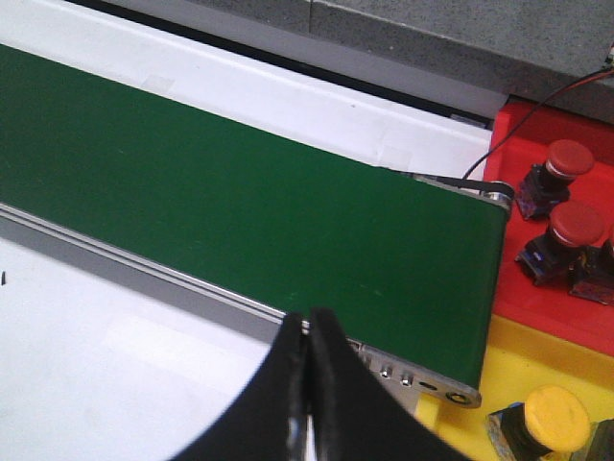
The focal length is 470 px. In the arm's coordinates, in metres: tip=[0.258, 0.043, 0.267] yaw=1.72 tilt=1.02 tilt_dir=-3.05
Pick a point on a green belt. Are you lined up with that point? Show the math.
Green belt: at (241, 192)
Going straight down, the gripper lands: below the picture
Error right in the picture ≈ -0.039 m
Error up in the picture ≈ 0.195 m
Picture right, in the arm's axes = (cos(yaw), sin(yaw)) = (cos(1.72), sin(1.72)) = (-0.149, 0.989)
Picture up, in the arm's axes = (-sin(yaw), cos(yaw)) = (-0.989, -0.149)
Move = error right · picture right + error up · picture up = -0.039 · (-0.149, 0.989) + 0.195 · (-0.989, -0.149) = (-0.187, -0.068) m
New position = tip + move = (0.258, 0.043) + (-0.187, -0.068) = (0.071, -0.025) m
Length of the move = √((-0.187)² + (-0.068)²) = 0.199 m
Lined up (within 0.02 m)? 0.199 ≥ 0.02, so no
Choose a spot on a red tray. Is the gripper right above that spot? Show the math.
Red tray: at (523, 299)
Going straight down, the gripper lands: below the picture
Error right in the picture ≈ 0.199 m
Error up in the picture ≈ 0.144 m
Picture right, in the arm's axes = (cos(yaw), sin(yaw)) = (cos(1.72), sin(1.72)) = (-0.149, 0.989)
Picture up, in the arm's axes = (-sin(yaw), cos(yaw)) = (-0.989, -0.149)
Move = error right · picture right + error up · picture up = 0.199 · (-0.149, 0.989) + 0.144 · (-0.989, -0.149) = (-0.172, 0.175) m
New position = tip + move = (0.258, 0.043) + (-0.172, 0.175) = (0.086, 0.218) m
Length of the move = √((-0.172)² + 0.175²) = 0.245 m
Lined up (within 0.02 m)? 0.245 ≥ 0.02, so no
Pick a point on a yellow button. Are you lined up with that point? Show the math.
Yellow button: at (558, 418)
Going straight down, the gripper lands: below the picture
Error right in the picture ≈ 0.156 m
Error up in the picture ≈ 0.030 m
Picture right, in the arm's axes = (cos(yaw), sin(yaw)) = (cos(1.72), sin(1.72)) = (-0.149, 0.989)
Picture up, in the arm's axes = (-sin(yaw), cos(yaw)) = (-0.989, -0.149)
Move = error right · picture right + error up · picture up = 0.156 · (-0.149, 0.989) + 0.030 · (-0.989, -0.149) = (-0.053, 0.150) m
New position = tip + move = (0.258, 0.043) + (-0.053, 0.150) = (0.205, 0.193) m
Length of the move = √((-0.053)² + 0.150²) = 0.159 m
Lined up (within 0.02 m)? 0.159 ≥ 0.02, so no
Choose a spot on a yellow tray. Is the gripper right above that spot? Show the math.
Yellow tray: at (518, 369)
Going straight down, the gripper lands: below the picture
Error right in the picture ≈ 0.179 m
Error up in the picture ≈ 0.085 m
Picture right, in the arm's axes = (cos(yaw), sin(yaw)) = (cos(1.72), sin(1.72)) = (-0.149, 0.989)
Picture up, in the arm's axes = (-sin(yaw), cos(yaw)) = (-0.989, -0.149)
Move = error right · picture right + error up · picture up = 0.179 · (-0.149, 0.989) + 0.085 · (-0.989, -0.149) = (-0.111, 0.164) m
New position = tip + move = (0.258, 0.043) + (-0.111, 0.164) = (0.147, 0.207) m
Length of the move = √((-0.111)² + 0.164²) = 0.198 m
Lined up (within 0.02 m)? 0.198 ≥ 0.02, so no
